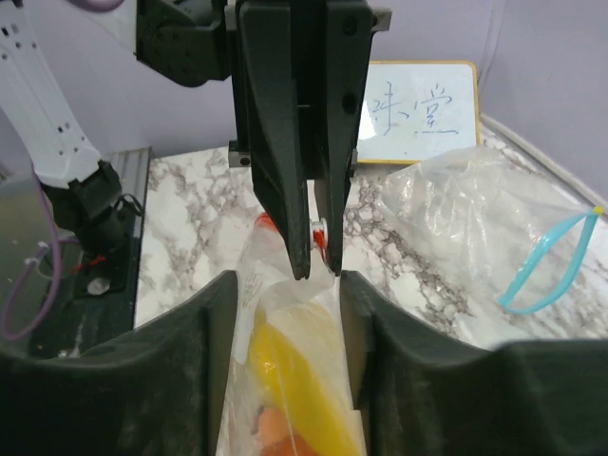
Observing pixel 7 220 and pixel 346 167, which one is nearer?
pixel 346 167

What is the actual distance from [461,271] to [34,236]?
666 mm

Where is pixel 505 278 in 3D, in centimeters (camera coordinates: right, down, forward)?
(24.1, 5.9, 44.6)

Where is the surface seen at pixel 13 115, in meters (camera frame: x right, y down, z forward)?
(-0.321, -0.126, 0.406)

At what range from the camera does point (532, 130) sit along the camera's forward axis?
734mm

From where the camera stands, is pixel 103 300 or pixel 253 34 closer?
pixel 253 34

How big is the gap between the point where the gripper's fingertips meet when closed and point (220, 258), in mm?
426

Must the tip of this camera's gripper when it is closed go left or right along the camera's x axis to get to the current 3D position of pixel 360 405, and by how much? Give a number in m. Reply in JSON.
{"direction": "right", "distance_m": 0.022}

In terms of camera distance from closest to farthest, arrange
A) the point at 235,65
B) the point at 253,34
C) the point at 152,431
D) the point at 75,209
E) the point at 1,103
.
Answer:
the point at 152,431, the point at 253,34, the point at 235,65, the point at 1,103, the point at 75,209

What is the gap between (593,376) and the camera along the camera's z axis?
33 mm

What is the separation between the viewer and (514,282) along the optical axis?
0.39 metres

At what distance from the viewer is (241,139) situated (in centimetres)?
21.7

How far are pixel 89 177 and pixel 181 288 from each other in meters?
0.19

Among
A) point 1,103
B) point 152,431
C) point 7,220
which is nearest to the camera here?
point 152,431

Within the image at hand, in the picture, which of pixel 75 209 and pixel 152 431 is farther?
pixel 75 209

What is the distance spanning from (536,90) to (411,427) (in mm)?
825

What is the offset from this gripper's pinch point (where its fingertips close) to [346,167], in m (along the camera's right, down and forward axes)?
(0.026, -0.048, 0.028)

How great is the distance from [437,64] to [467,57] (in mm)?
161

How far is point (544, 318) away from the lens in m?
0.46

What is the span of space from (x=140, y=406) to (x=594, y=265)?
2.043 feet

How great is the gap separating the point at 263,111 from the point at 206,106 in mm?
648

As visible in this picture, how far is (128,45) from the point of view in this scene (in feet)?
0.92

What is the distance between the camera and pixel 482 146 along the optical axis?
0.53 meters

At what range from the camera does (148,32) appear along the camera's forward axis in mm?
267

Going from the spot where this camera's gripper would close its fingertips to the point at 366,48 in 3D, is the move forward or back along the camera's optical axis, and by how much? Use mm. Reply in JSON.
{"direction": "forward", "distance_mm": 20}

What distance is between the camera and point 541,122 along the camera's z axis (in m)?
0.71

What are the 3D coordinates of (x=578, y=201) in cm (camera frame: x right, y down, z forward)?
(44.7, -4.6, 60.7)
